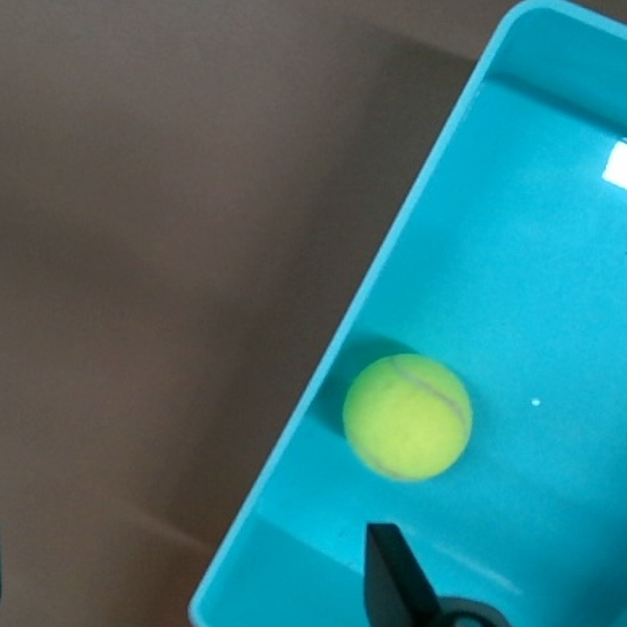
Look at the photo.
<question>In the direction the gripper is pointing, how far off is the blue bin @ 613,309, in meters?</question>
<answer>0.162</answer>
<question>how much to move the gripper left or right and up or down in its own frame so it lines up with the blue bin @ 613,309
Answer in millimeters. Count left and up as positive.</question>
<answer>(-212, 41)</answer>
